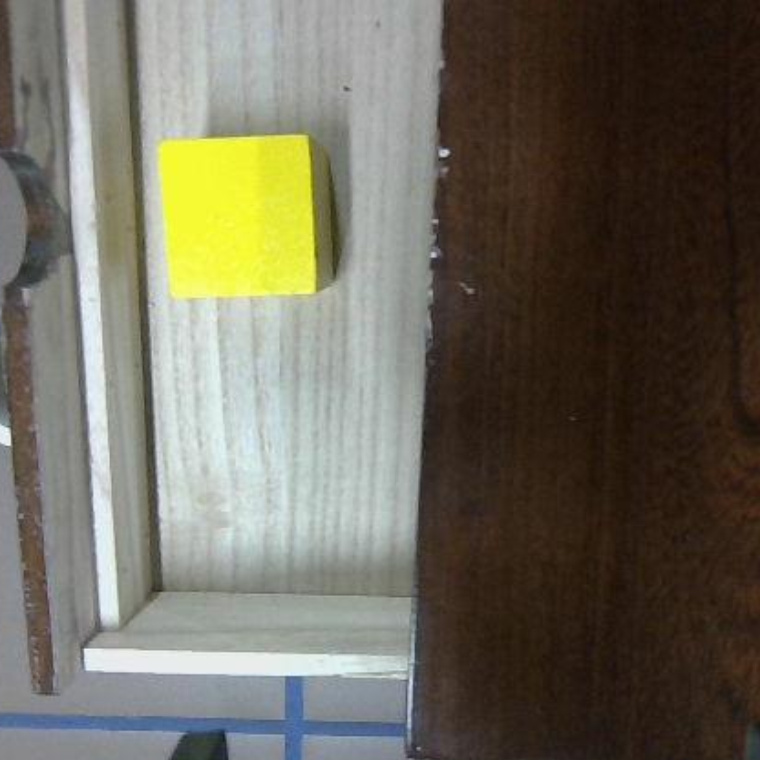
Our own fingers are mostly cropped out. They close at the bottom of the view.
Seen from the gripper's frame, the fingertips reach the glossy dark-brown wooden box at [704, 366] by moving 71 millimeters to the right, 69 millimeters up and 97 millimeters forward.
Seen from the gripper's frame, the fingertips reach the small bright yellow cube block by moving 69 millimeters to the left, 117 millimeters up and 126 millimeters forward.
Seen from the gripper's frame, the fingertips reach the long shallow drawer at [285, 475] by moving 67 millimeters to the left, 22 millimeters up and 188 millimeters forward.
